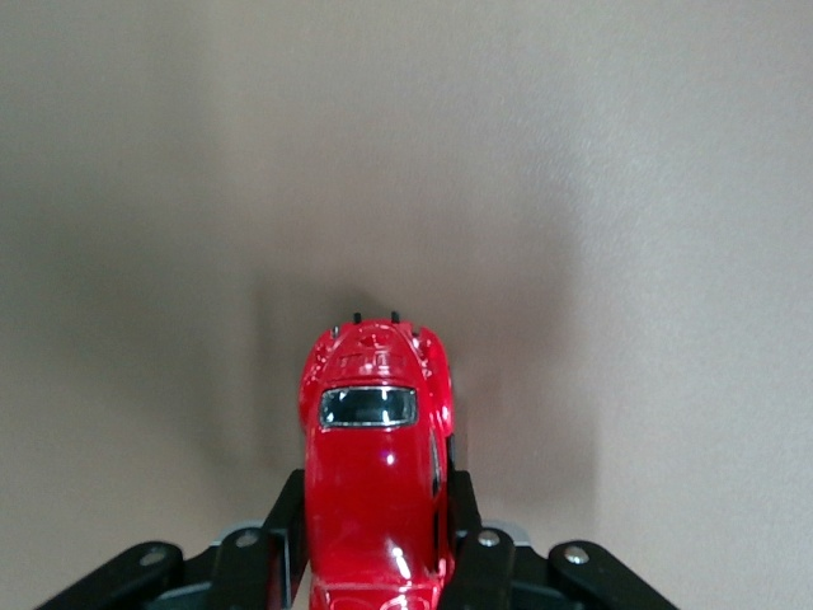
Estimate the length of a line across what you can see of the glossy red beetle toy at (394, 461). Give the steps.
Actual span: about 3.9 cm
Edges: (306, 461), (450, 461)
Span in pixels = 450 - 306 = 144 px
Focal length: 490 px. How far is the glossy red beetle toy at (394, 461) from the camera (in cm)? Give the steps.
Distance = focal length * actual span / span in pixels = 490 * 3.9 / 144 = 13.3 cm
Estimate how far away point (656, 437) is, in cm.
15.0
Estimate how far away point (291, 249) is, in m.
0.160
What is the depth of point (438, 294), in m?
0.155
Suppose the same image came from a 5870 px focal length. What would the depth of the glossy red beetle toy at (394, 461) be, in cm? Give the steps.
Distance = focal length * actual span / span in pixels = 5870 * 3.9 / 144 = 159.0 cm
